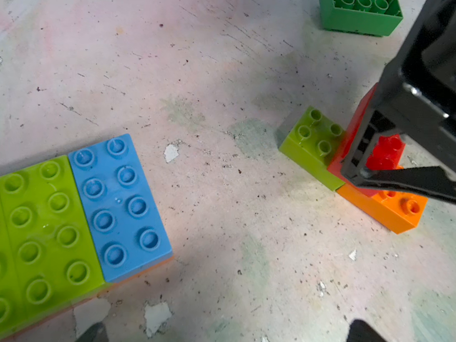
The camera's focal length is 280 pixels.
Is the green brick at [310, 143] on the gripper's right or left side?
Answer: right
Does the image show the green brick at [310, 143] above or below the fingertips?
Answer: above
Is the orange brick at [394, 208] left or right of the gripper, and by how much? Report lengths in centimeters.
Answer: 10.5 cm to the right
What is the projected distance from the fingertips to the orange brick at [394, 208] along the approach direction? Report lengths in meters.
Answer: 0.084 m
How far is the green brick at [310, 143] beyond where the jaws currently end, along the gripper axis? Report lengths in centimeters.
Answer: 10.8 cm
